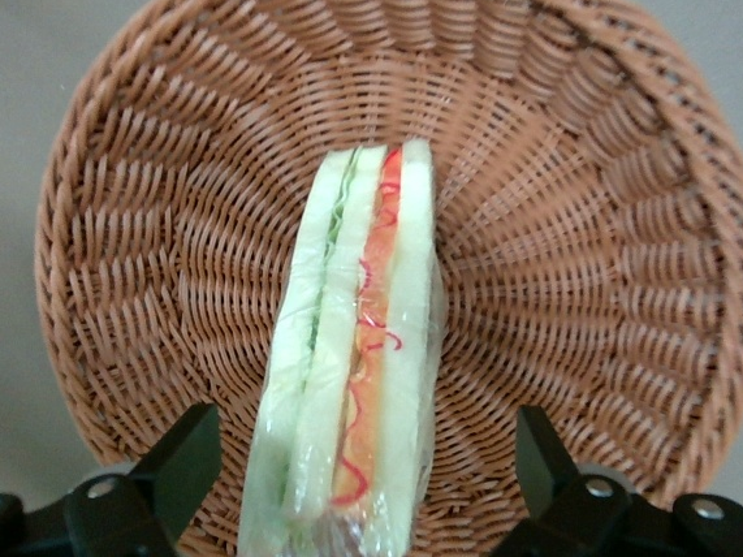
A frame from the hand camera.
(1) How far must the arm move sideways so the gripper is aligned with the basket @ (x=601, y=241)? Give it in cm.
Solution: 9.9 centimeters right
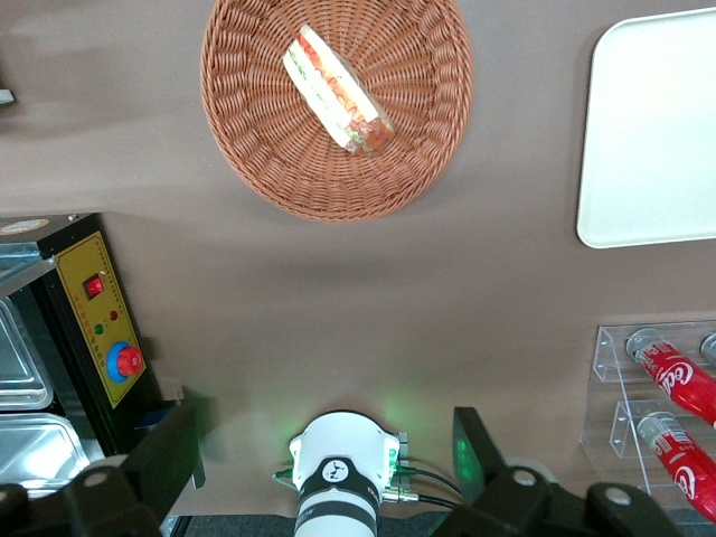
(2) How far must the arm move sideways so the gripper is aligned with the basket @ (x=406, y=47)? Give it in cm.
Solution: 6.5 centimeters right
